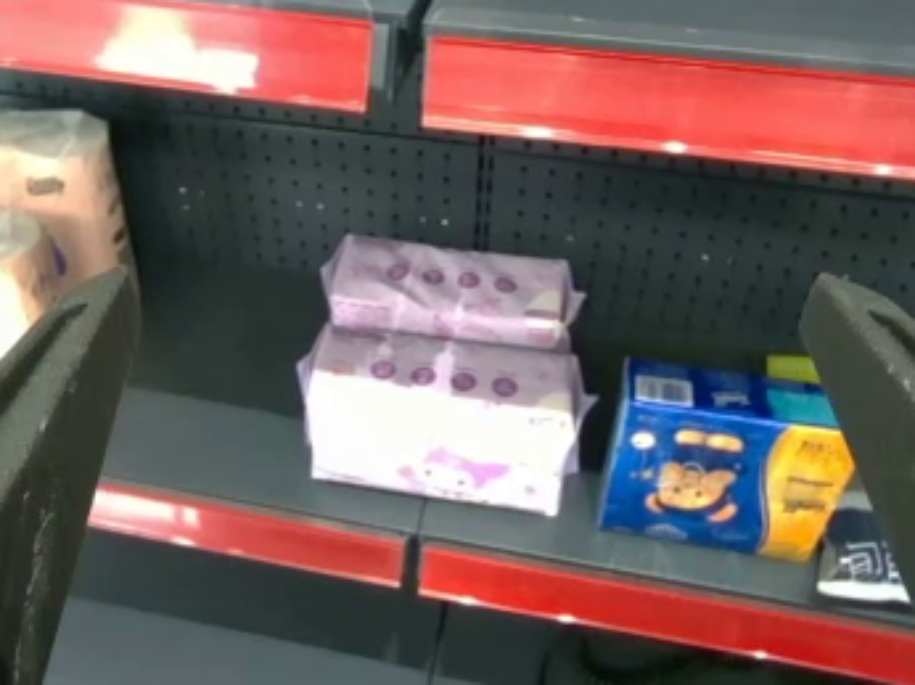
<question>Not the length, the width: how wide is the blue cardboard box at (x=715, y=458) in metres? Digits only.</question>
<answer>0.163</answer>
